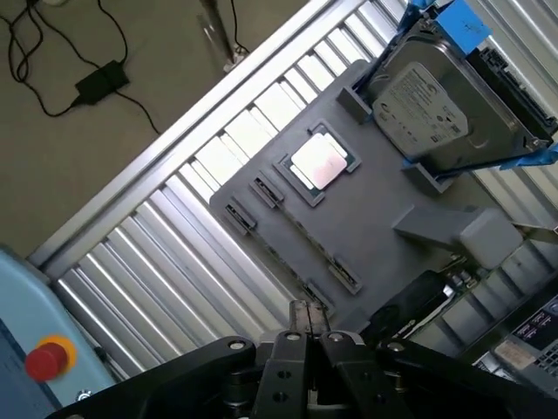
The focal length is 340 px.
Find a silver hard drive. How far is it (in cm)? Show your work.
Pixel: (445, 95)
Opposite edges: (396, 44), (501, 160)
Apparent size = sqrt((501 - 396)^2 + (160 - 44)^2) = 156 px
Physical size ≈ 9.9 cm
Depth = focal length * physical size / apparent size = 340 * 9.9 / 156 = 21.6 cm
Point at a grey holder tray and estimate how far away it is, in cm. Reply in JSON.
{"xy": [367, 218], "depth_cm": 33.4}
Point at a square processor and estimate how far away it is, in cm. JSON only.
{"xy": [323, 161], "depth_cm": 31.9}
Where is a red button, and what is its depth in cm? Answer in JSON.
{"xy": [49, 360], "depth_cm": 28.5}
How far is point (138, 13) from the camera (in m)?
1.153
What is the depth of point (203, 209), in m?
0.345
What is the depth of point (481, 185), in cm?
34.2
